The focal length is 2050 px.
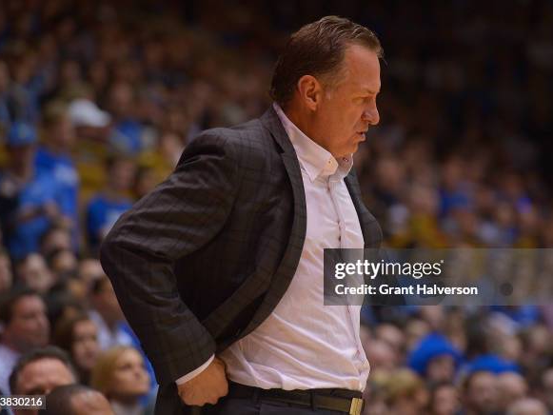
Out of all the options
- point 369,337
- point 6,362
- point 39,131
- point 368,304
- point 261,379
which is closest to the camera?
point 261,379

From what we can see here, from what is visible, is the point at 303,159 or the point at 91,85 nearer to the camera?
the point at 303,159

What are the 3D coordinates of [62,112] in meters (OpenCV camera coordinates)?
(-1.37, -0.60, 13.04)

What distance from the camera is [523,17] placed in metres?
23.9

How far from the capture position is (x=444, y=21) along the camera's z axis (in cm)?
2421

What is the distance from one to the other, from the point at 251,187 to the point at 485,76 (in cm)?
1957

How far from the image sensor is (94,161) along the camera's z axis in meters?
14.4

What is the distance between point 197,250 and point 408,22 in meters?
20.5

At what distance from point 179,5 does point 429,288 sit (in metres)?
16.9

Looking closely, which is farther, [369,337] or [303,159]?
[369,337]

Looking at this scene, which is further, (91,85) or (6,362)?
(91,85)

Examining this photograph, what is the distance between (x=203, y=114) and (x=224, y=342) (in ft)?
41.3

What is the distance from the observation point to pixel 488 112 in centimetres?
2305

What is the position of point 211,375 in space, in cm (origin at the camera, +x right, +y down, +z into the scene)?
(-13, 33, 402)

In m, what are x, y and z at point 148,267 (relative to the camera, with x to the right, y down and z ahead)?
(-0.24, 0.12, 3.89)

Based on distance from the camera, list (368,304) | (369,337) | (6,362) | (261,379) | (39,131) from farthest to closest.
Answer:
(39,131) > (369,337) > (6,362) > (368,304) > (261,379)

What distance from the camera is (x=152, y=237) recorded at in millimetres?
3941

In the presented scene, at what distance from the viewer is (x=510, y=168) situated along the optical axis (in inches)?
833

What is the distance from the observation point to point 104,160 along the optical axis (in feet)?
47.4

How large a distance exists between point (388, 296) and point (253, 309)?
2.95 ft

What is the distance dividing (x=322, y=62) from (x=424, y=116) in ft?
58.9

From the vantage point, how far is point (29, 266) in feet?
32.2

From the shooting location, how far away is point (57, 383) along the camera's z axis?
6.42 metres
